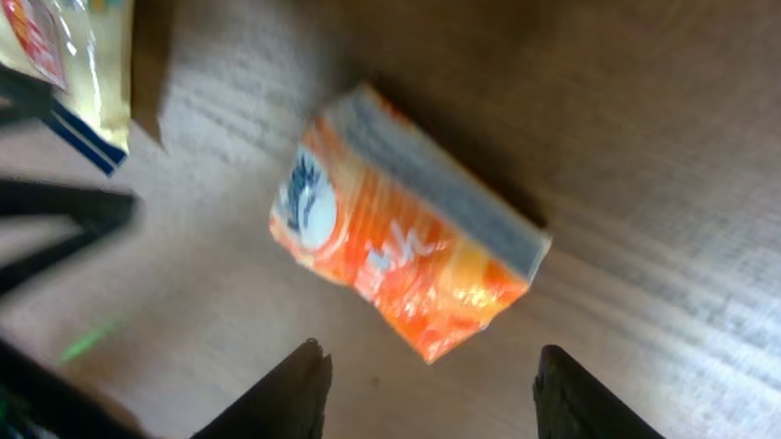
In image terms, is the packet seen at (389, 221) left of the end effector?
Yep
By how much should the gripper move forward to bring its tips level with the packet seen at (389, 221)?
41mm
